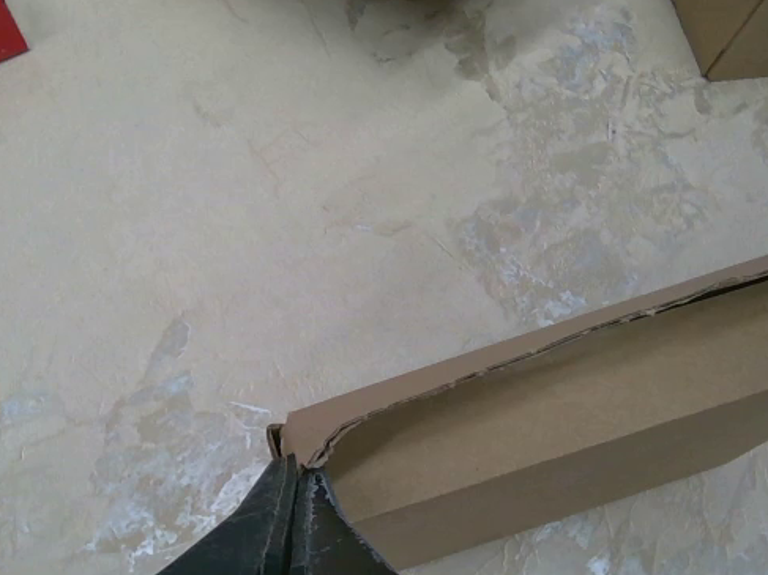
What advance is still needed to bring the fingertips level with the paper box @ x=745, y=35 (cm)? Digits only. 28.1
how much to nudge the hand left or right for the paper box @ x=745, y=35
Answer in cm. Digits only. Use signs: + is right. 23.7
